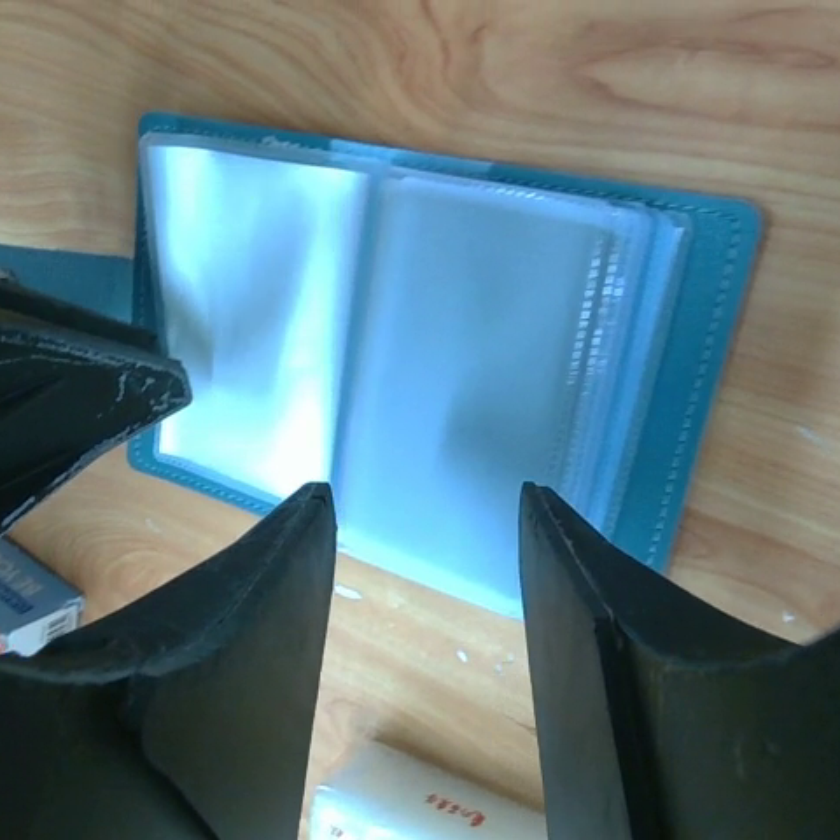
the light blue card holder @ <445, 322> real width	10.0 centimeters
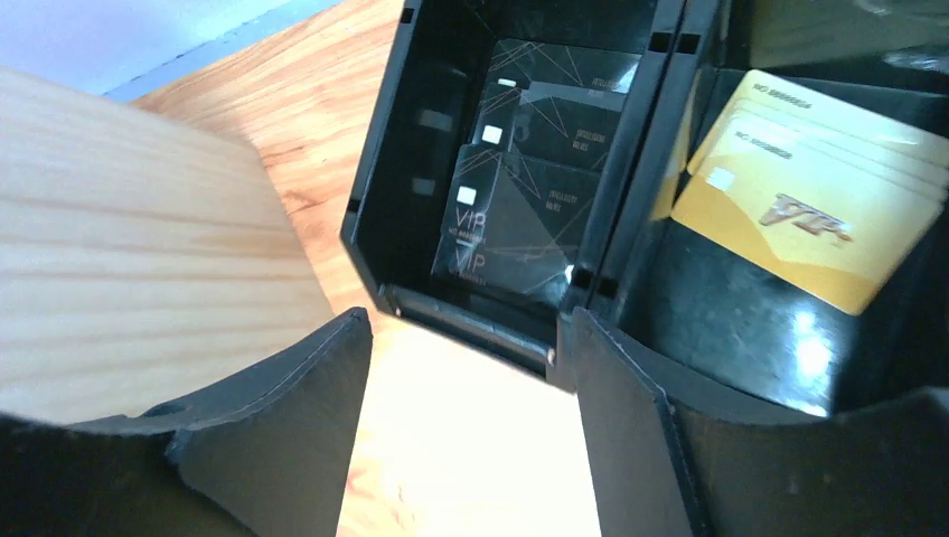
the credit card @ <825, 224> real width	5.5 centimeters
